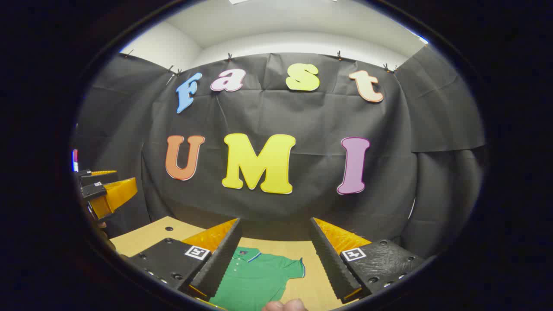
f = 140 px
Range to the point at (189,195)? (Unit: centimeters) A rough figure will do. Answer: 64
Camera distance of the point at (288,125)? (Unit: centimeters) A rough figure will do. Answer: 65
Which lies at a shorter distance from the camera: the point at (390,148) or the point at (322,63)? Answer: point at (390,148)
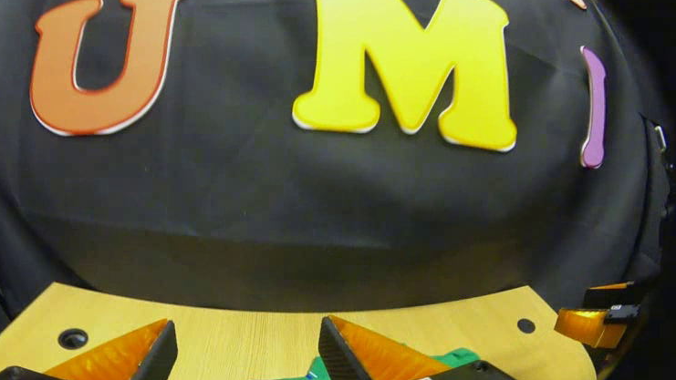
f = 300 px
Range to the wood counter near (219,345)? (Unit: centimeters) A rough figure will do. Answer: 32
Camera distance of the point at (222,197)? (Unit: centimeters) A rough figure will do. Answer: 35
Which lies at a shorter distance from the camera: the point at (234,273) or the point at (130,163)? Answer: point at (130,163)
